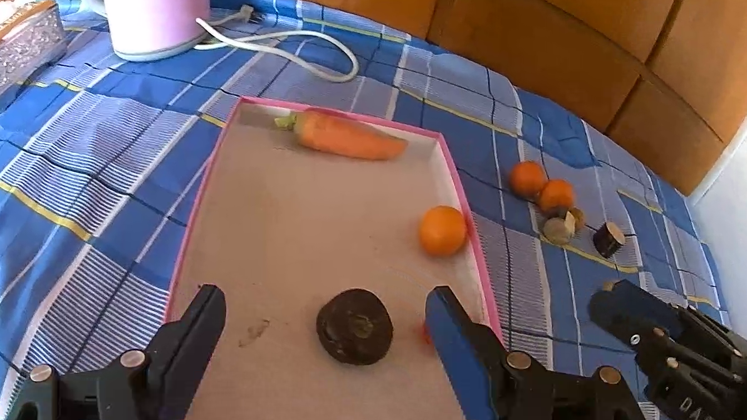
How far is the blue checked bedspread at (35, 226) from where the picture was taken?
197 millimeters

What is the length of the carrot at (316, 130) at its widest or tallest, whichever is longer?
117 millimeters

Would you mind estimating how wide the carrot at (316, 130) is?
32 millimeters

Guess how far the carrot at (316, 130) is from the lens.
274 millimeters

